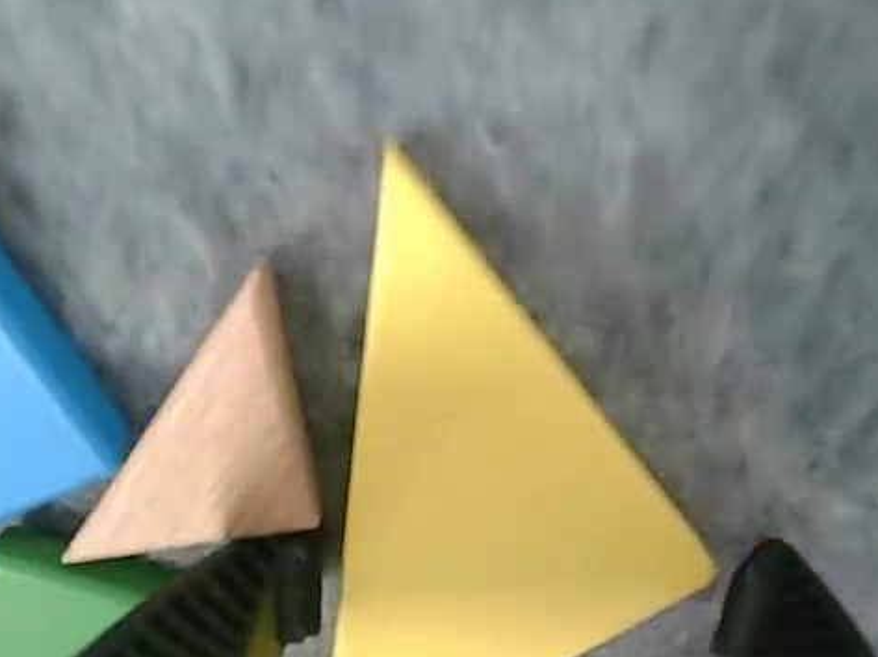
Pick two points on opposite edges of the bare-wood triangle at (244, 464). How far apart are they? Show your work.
Real span ≈ 2.4 cm
Endpoints: (158, 408), (319, 514)
Span in the image = sqrt((319 - 158)^2 + (514 - 408)^2) = 193 px
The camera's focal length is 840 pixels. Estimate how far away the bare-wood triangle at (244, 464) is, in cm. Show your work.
Distance = focal length * real span / span in the image = 840 * 2.4 / 193 = 10.4 cm
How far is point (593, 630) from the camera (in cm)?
11.2
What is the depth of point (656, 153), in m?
0.092
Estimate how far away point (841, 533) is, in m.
0.111
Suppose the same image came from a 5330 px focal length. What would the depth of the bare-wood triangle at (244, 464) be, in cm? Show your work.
Distance = focal length * real span / span in the image = 5330 * 2.4 / 193 = 66.3 cm
